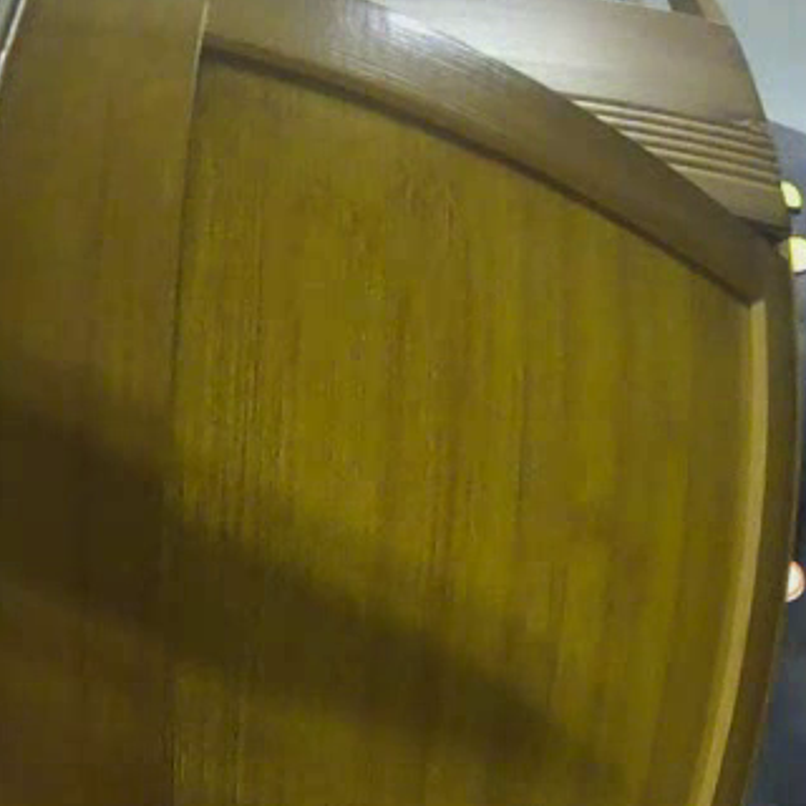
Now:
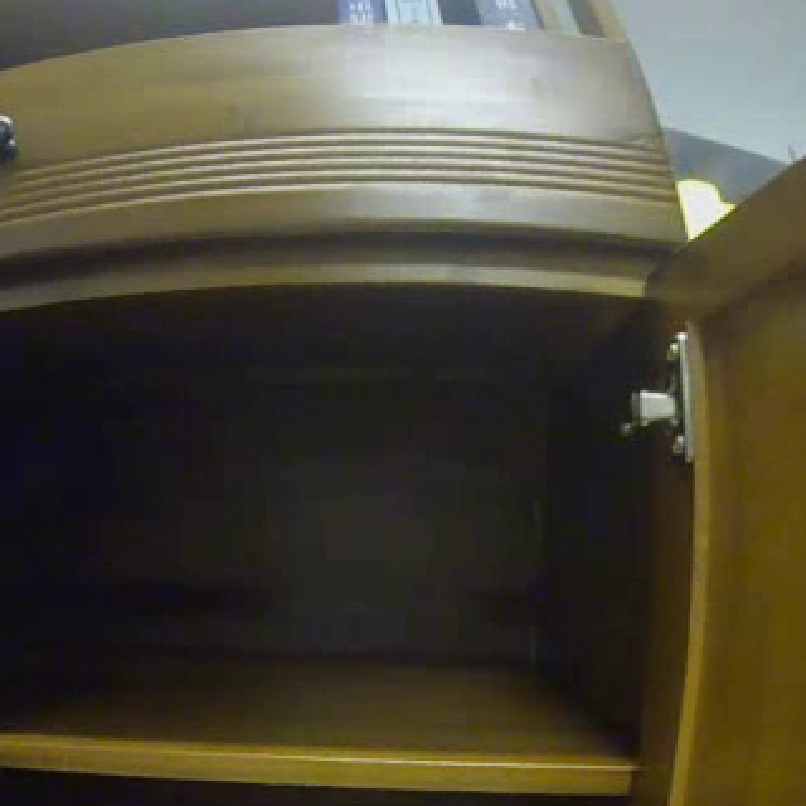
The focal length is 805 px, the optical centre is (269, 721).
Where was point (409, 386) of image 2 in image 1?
hidden
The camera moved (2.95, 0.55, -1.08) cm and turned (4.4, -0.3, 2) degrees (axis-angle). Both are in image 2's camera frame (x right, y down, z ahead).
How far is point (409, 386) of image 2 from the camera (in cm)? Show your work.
In image 1: hidden, so can't triangulate
Depth ≈ 54.3 cm
